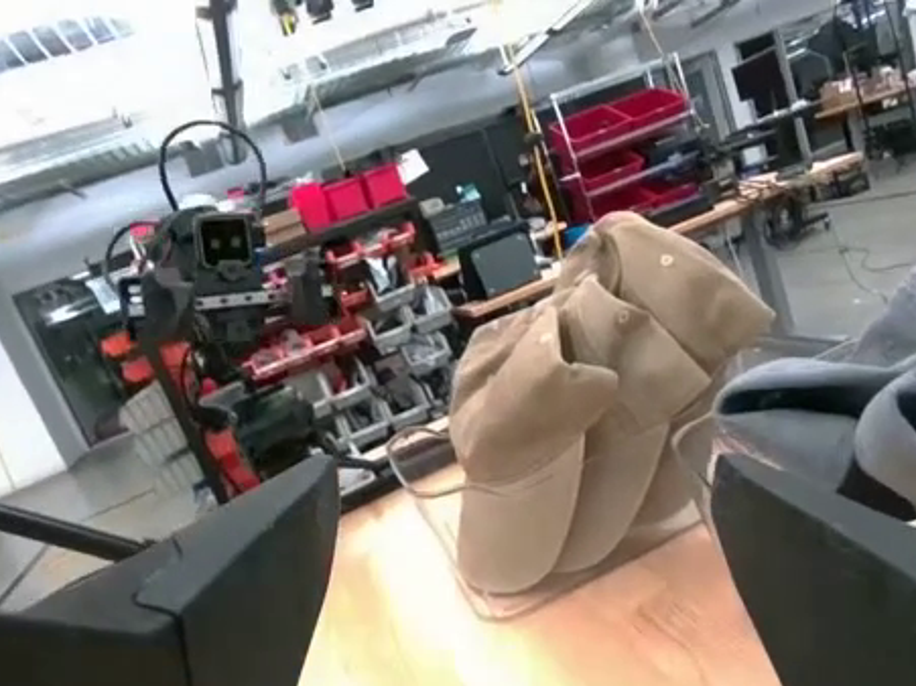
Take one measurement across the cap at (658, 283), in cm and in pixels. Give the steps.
Physical size ≈ 14.8 cm
Edge pixels: (582, 241), (754, 336)
Size in pixels = √((754 − 582)² + (336 − 241)²) = 196 px
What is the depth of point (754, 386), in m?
0.242
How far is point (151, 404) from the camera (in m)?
2.700
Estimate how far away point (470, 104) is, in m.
5.291
